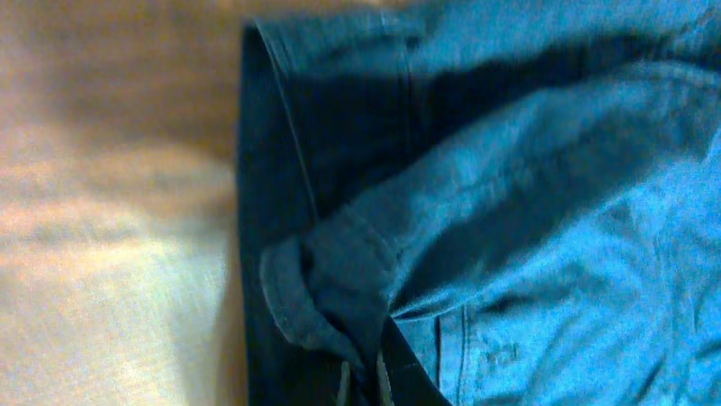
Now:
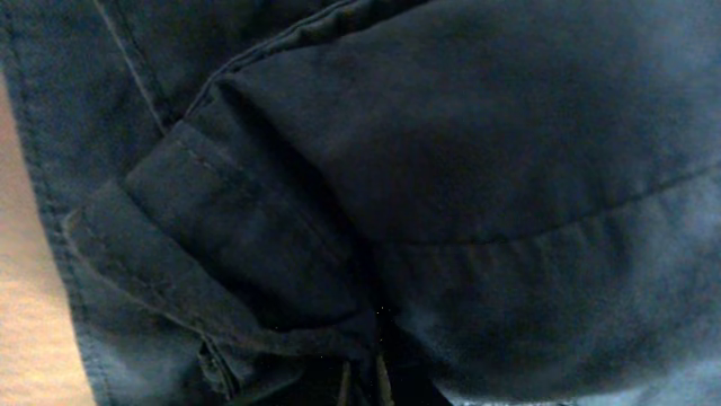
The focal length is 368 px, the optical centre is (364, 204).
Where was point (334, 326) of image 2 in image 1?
on the gripper
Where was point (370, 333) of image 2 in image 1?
on the gripper
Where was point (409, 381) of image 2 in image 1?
on the gripper
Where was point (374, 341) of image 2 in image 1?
on the gripper
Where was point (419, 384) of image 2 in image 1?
on the gripper
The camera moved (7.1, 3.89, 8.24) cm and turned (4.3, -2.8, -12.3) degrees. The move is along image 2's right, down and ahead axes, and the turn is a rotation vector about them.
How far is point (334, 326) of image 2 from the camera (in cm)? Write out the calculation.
Match in image 1: it moves with the camera, so can't triangulate
Depth ~ 8.5 cm
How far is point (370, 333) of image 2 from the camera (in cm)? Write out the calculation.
Match in image 1: it moves with the camera, so can't triangulate
Depth ~ 8.8 cm
